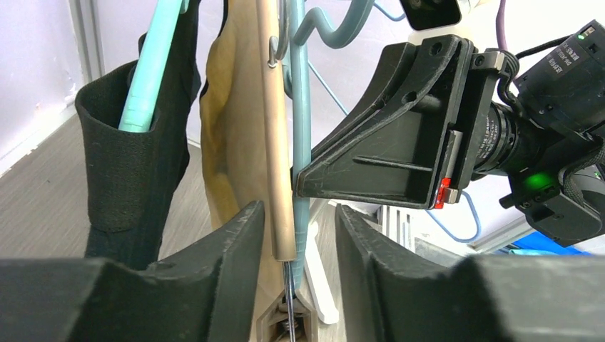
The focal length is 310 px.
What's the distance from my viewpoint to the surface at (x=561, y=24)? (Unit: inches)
It's about 16.8 in away.
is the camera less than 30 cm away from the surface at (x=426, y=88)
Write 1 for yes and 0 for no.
1
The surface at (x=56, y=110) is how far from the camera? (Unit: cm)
Its depth is about 59.4 cm.
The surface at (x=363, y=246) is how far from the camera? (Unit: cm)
Estimated at 8.9 cm.
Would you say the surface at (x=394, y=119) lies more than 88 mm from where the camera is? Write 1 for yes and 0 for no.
1
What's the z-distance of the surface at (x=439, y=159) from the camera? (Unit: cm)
It's roughly 17.4 cm from the lens.
